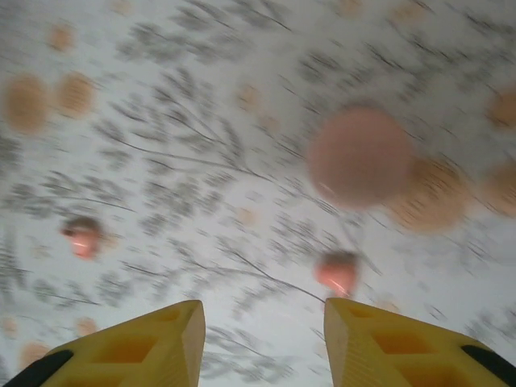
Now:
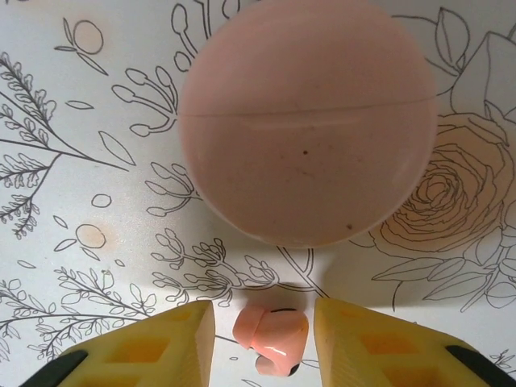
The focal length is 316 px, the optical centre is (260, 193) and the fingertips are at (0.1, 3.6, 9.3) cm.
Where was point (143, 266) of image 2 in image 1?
[266, 236]
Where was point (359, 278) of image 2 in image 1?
[383, 247]
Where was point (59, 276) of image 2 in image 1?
[217, 241]
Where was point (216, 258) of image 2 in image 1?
[306, 231]
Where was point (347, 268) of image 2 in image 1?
[376, 239]
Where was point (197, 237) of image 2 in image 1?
[298, 218]
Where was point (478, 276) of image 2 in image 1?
[456, 250]
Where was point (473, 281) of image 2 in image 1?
[453, 253]
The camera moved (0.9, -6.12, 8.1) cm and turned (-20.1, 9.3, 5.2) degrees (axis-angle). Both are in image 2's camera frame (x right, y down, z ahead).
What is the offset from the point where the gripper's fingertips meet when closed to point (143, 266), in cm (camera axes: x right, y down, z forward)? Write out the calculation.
Same point in image 1: (266, 236)
Lens distortion: small
With the camera's turn undone = (266, 236) rotated by (20.1, -9.3, -5.2) degrees = (212, 125)
Shift in y = 125 - 266 = -141 px
Pixels from centre = 125 - 193 = -68 px
Depth = (focal length × move down - pixels from centre × move ahead) / shift = (316 × (-6.12) - (-68) × 8.1) / (-141) = (-1933.92 - (-550.8)) / (-141) = -1383.12 / (-141) = 9.8 cm
Right of the camera = (x - centre x) × depth / focal length = (143 - 260) × 9.8 / 316 = -3.6 cm
Down from the camera = (y - centre y) × depth / focal length = (266 - 193) × 9.8 / 316 = 2.3 cm
From the fingertips = (right, down, depth) - fingertips = (-3.6, 2.3, 9.8) - (0.1, 3.6, 9.3) = (-3.7, -1.3, 0.5) cm
Between the fingers? maybe
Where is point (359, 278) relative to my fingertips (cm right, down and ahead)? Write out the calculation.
Same point in image 1: (383, 247)
Lens distortion: small
With the camera's turn undone = (383, 247) rotated by (20.1, -9.3, -5.2) degrees = (326, 126)
Shift in y = 126 - 278 = -152 px
Pixels from centre = 126 - 193 = -67 px
Depth = (focal length × move down - pixels from centre × move ahead) / shift = (316 × (-6.12) - (-67) × 8.1) / (-152) = (-1933.92 - (-542.7)) / (-152) = -1391.22 / (-152) = 9.2 cm
Right of the camera = (x - centre x) × depth / focal length = (359 - 260) × 9.2 / 316 = 2.9 cm
Down from the camera = (y - centre y) × depth / focal length = (278 - 193) × 9.2 / 316 = 2.5 cm
From the fingertips = (right, down, depth) - fingertips = (2.9, 2.5, 9.2) - (0.1, 3.6, 9.3) = (2.8, -1.1, -0.1) cm
Between the fingers? maybe
